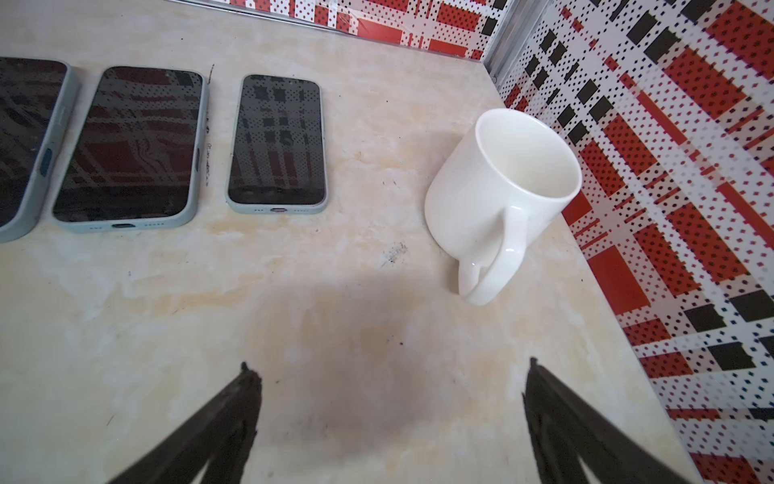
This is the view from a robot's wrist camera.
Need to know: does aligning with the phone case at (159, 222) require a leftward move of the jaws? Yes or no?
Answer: yes
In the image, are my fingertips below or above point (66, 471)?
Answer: above
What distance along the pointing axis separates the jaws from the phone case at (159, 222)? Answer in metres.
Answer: 0.102 metres
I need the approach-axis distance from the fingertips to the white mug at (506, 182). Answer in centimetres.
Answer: 9.6 centimetres
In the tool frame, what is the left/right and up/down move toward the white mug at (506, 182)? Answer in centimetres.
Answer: 7.0 centimetres right and 4.1 centimetres up
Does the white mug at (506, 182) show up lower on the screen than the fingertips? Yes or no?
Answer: no
